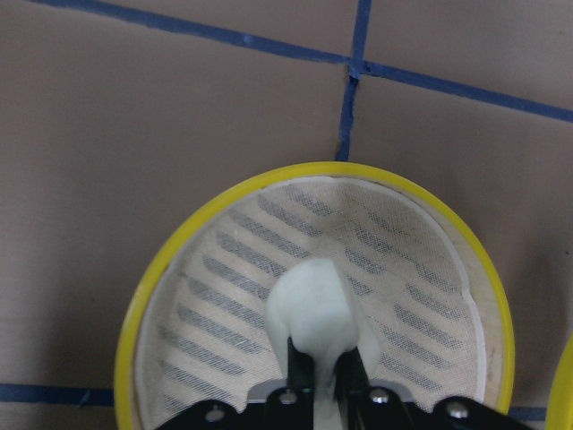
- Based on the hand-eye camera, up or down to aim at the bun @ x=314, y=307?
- In image space, the end effector points at the bun @ x=314, y=307 after moving up.
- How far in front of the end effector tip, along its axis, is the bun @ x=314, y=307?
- The remaining forward travel before the fingers are even with the bun @ x=314, y=307 is 3.2 centimetres.
